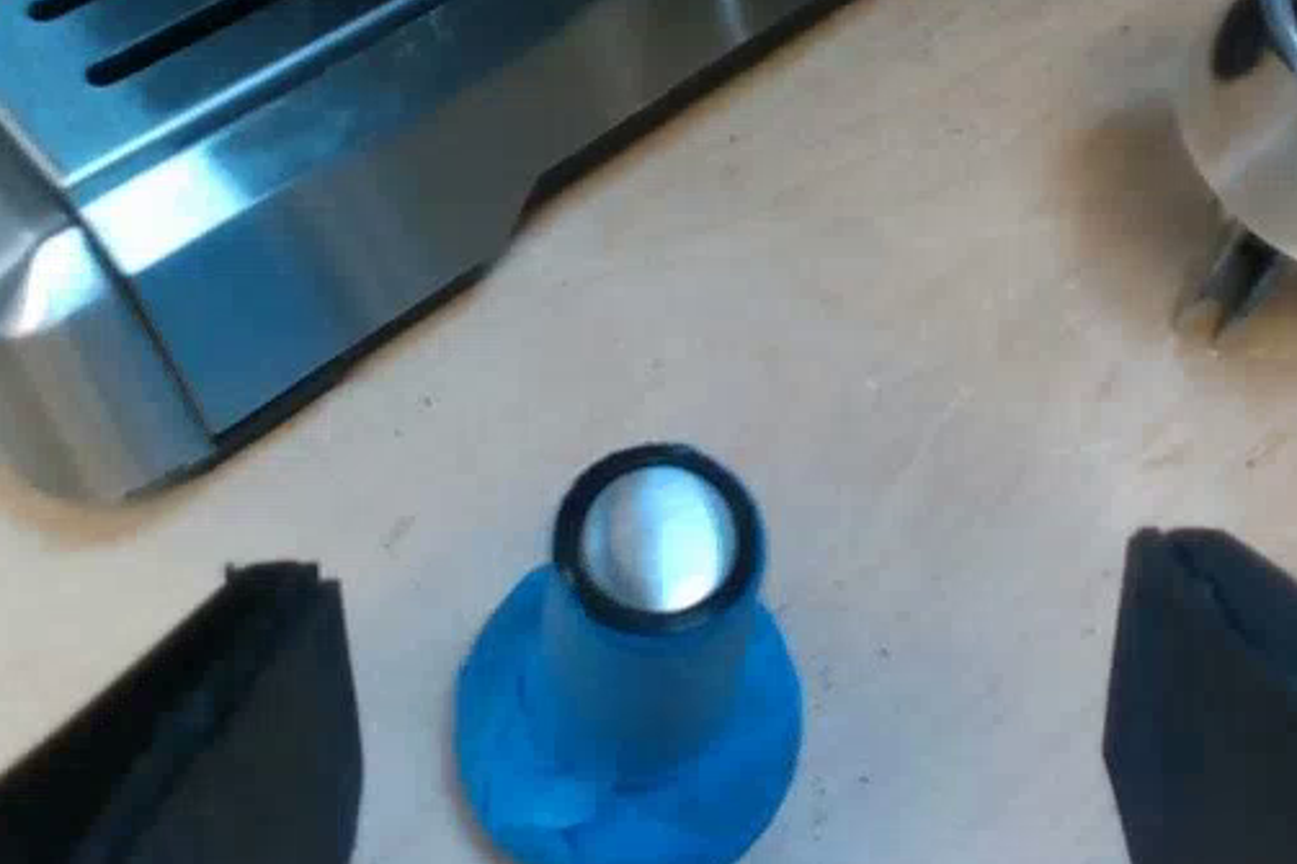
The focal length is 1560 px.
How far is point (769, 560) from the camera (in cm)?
25.4
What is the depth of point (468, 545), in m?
0.25
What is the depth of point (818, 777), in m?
0.24
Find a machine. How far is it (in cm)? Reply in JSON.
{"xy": [359, 47], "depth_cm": 23.4}
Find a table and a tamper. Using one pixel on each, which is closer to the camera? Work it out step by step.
Table: pixel (952, 357), depth ≈ 27.9 cm
Tamper: pixel (630, 731), depth ≈ 19.6 cm
Comparison: 19.6 < 27.9
Answer: tamper
